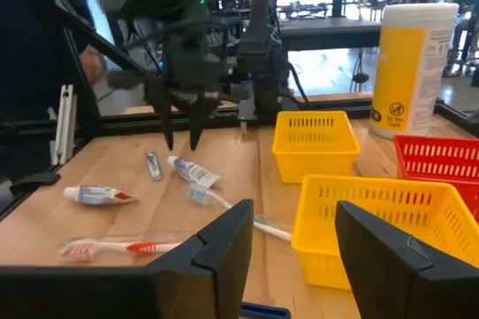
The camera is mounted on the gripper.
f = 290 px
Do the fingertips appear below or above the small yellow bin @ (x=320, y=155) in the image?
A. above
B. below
B
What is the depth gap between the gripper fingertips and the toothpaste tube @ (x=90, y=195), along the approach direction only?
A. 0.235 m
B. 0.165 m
A
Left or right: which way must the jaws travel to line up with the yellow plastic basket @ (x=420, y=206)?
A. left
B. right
B
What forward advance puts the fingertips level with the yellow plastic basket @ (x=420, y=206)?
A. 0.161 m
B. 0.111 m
A
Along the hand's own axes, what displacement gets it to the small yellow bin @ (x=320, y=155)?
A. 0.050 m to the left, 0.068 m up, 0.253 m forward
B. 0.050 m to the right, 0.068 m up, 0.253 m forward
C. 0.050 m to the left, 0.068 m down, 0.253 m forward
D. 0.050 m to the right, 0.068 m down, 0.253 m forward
D
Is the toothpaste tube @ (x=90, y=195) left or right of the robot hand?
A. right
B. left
B
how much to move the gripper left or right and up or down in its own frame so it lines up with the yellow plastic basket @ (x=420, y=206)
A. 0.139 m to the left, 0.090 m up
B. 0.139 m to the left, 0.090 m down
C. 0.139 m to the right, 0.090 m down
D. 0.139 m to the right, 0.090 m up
C
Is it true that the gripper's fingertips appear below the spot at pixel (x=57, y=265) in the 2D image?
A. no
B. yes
A
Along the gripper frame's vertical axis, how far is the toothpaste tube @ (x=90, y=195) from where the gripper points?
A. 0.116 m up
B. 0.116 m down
B
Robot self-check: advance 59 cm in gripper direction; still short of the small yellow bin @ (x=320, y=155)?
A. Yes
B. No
B
